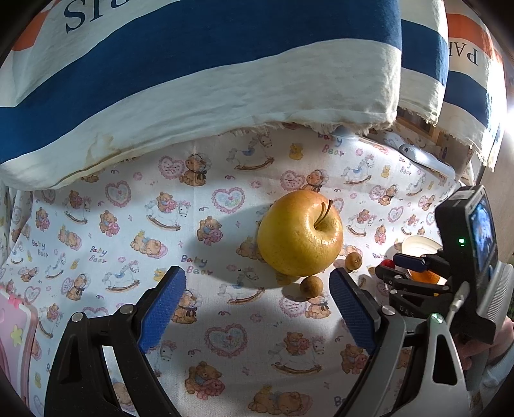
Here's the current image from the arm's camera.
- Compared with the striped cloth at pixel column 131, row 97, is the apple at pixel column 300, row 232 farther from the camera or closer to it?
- Farther.
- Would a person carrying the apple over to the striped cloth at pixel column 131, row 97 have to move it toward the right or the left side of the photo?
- Left.
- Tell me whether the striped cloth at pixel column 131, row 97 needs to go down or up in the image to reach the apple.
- Down.
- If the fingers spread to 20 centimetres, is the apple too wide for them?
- No.
